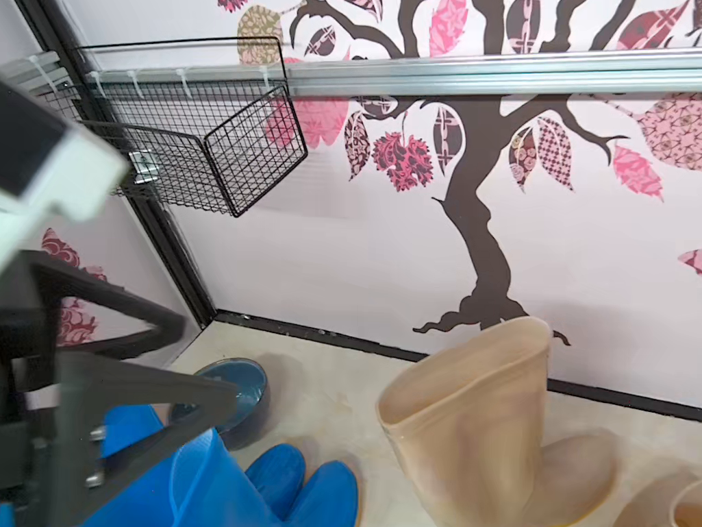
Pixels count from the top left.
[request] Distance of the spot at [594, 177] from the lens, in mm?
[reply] Approx. 504 mm.
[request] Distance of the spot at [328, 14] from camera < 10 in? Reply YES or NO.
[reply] NO.
